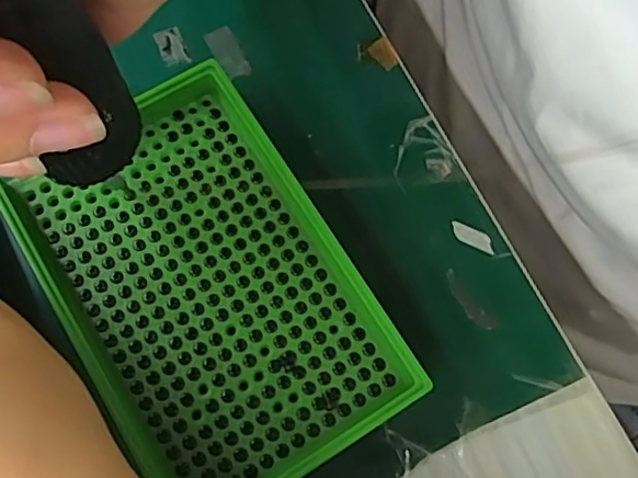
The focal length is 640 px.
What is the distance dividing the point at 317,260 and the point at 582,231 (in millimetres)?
159

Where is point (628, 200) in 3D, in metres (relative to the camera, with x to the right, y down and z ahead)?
(0.115, -0.015, 0.249)

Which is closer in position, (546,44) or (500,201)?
(546,44)

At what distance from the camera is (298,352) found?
0.22 metres

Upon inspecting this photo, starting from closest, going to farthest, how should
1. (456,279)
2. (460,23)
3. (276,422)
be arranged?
(276,422) < (456,279) < (460,23)

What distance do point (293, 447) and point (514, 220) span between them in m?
0.20

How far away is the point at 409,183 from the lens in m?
0.25

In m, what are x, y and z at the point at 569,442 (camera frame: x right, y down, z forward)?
(0.086, 0.070, 0.230)

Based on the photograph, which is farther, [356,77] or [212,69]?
[356,77]

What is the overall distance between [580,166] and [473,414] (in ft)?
0.35

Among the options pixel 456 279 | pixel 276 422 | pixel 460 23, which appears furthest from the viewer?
pixel 460 23

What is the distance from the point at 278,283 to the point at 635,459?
136 millimetres

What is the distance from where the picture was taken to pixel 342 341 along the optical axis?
8.65 inches

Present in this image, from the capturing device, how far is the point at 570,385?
0.23 meters

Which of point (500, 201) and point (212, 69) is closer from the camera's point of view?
point (212, 69)

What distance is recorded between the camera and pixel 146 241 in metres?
0.22

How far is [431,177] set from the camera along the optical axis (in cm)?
25.2

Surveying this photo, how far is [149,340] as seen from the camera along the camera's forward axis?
21.3 centimetres

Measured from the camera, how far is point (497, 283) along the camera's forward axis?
0.24 meters

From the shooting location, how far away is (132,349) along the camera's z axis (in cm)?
21.2

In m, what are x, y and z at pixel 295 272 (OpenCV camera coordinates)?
(-0.008, 0.012, 0.224)

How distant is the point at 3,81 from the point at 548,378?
20.1 centimetres
